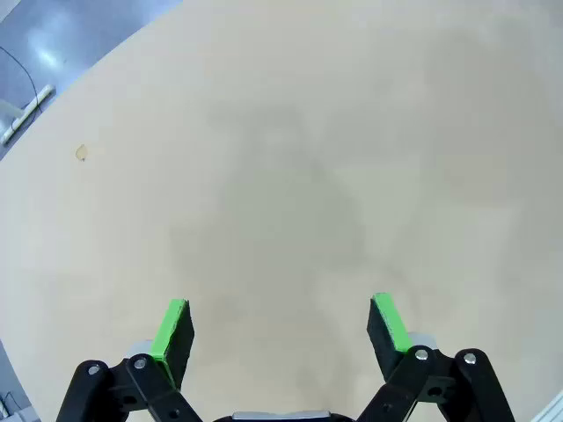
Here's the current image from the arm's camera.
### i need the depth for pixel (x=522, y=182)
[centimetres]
23.6 centimetres

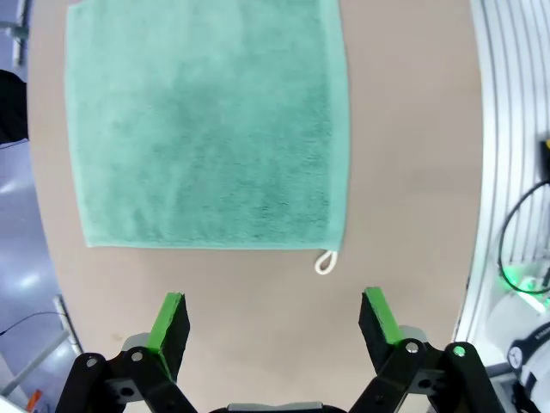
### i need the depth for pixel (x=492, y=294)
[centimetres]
46.3 centimetres

